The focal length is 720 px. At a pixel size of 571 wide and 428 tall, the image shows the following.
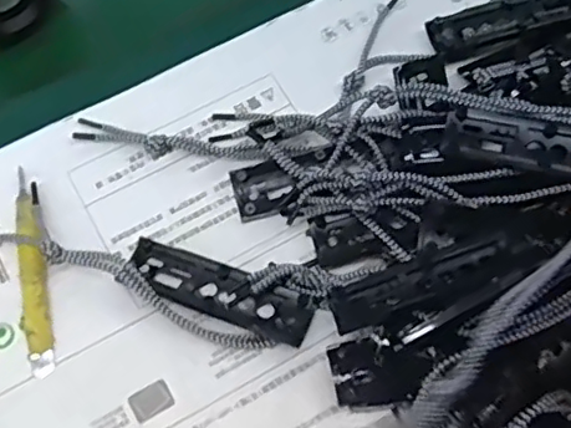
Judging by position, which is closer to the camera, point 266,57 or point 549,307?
point 549,307

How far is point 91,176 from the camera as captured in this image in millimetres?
399

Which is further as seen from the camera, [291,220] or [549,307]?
[291,220]

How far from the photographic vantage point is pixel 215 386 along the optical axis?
356mm

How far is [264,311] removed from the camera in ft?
1.195

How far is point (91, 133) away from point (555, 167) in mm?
245

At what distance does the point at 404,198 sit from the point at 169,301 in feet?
0.423

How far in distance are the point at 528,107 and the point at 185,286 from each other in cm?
19.9

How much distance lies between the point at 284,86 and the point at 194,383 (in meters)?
0.180

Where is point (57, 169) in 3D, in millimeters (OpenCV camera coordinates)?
(-126, -24, 397)

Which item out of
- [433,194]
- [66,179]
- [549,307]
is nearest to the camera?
[549,307]

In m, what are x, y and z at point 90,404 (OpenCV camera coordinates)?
(-0.095, 0.093, 0.352)

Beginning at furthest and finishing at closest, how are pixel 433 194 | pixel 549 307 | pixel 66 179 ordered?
1. pixel 66 179
2. pixel 433 194
3. pixel 549 307

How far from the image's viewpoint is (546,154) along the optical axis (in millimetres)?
361

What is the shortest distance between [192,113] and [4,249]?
0.127m

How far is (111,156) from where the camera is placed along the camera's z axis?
1.324ft

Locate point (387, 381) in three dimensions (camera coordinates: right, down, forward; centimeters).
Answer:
(4.7, 7.7, 33.6)

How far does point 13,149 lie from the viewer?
401mm

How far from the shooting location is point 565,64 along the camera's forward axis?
37.4 centimetres

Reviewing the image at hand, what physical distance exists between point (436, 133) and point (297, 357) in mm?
135

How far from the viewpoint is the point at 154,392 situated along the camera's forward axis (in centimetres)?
35.5

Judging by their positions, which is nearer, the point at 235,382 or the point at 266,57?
the point at 235,382

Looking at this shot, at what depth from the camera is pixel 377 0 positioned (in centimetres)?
44.7
